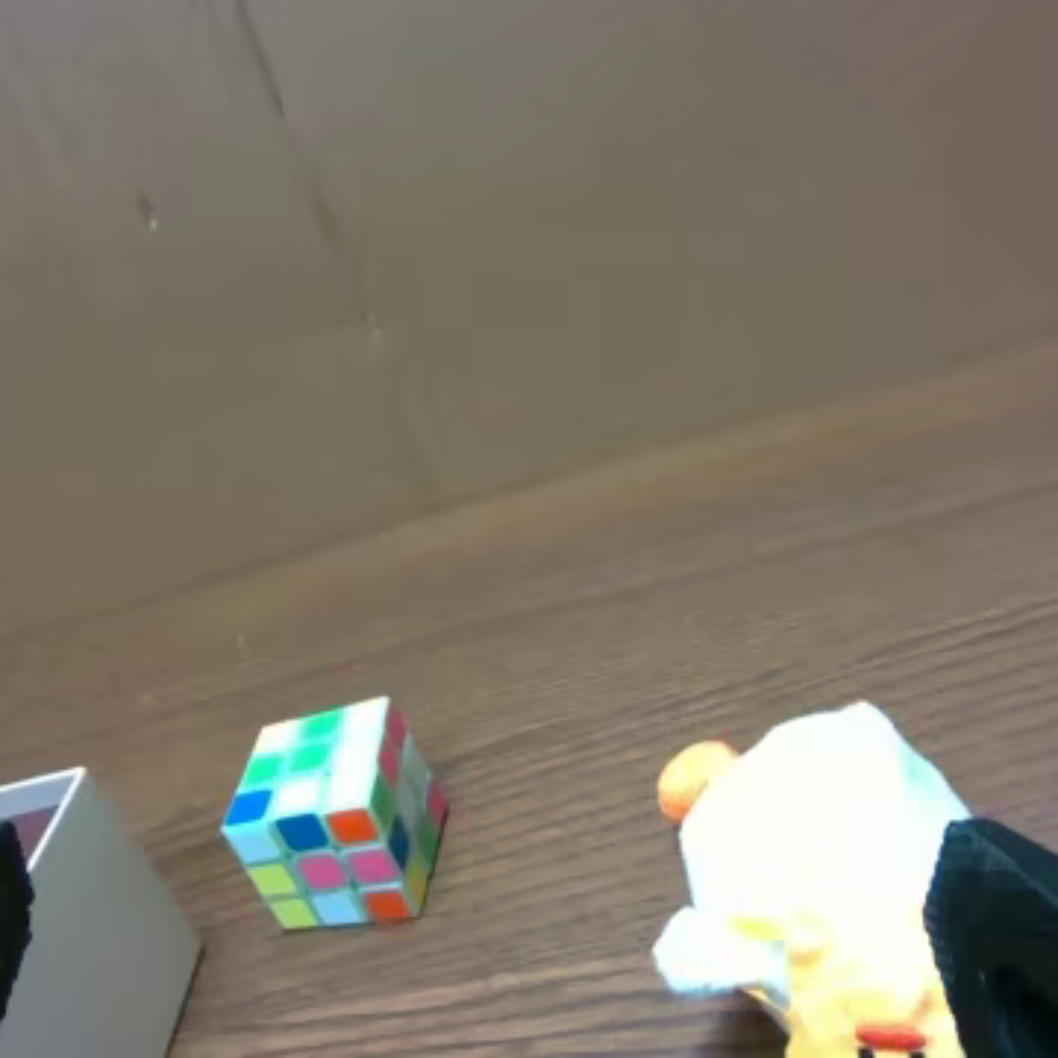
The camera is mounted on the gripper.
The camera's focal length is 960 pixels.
1. How wide must the gripper open to fit around the small pastel puzzle cube? Round it.
About 8 cm.
